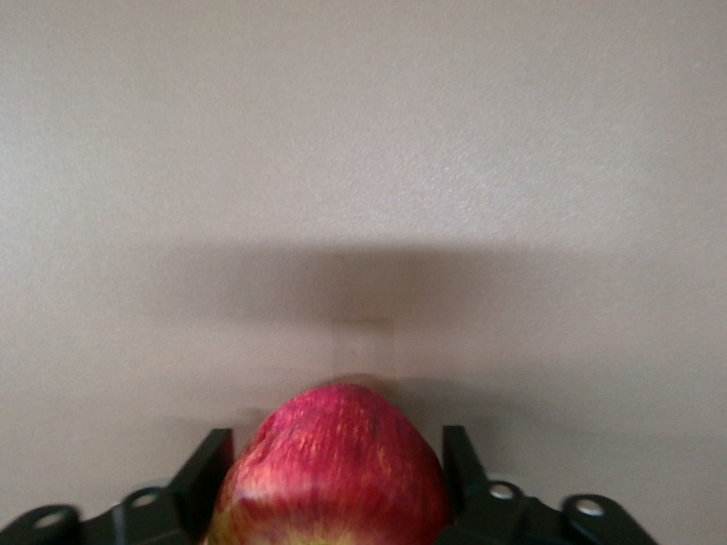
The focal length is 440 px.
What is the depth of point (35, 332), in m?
0.17
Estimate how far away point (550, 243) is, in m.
0.15
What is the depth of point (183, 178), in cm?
16.2
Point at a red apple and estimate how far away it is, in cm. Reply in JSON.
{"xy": [336, 470], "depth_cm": 10.7}
